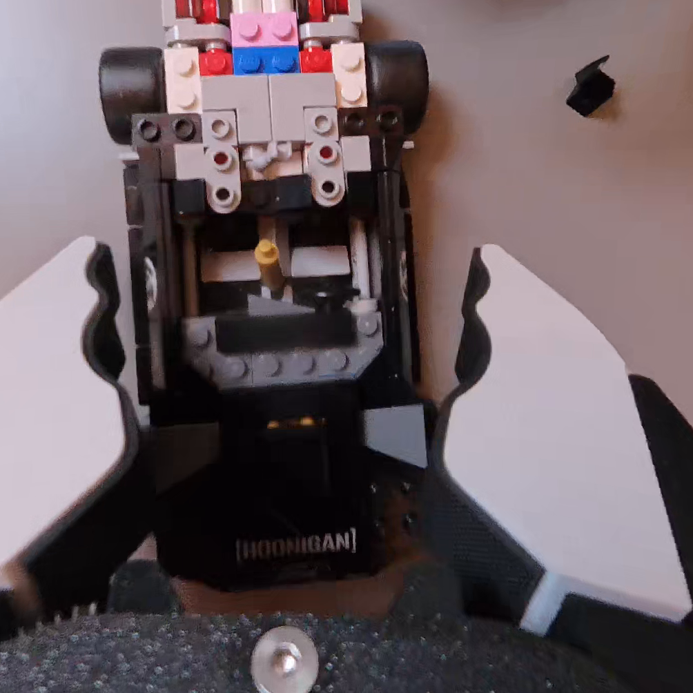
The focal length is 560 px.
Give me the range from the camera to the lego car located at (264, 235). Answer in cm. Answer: 13.6cm
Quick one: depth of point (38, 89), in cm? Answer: 13.6cm
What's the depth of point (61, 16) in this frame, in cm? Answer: 13.4cm
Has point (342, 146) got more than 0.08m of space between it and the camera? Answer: Yep
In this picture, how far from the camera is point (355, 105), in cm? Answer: 12.9cm
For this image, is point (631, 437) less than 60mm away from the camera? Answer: Nope
